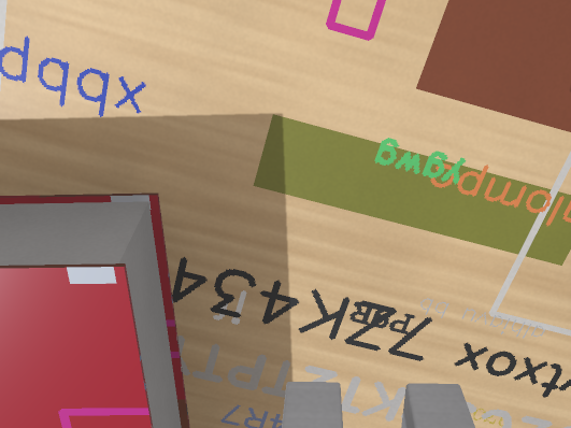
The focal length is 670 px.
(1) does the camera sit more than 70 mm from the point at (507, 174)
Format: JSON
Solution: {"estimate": true}
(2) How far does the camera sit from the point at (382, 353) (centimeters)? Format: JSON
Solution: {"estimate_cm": 15.9}
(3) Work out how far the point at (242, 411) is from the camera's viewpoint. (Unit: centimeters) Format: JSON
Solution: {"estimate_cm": 16.8}
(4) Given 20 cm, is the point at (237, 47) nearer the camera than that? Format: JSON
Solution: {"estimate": true}
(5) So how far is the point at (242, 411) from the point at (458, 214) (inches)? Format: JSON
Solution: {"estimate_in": 2.9}
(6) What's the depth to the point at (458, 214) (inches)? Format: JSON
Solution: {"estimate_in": 5.6}
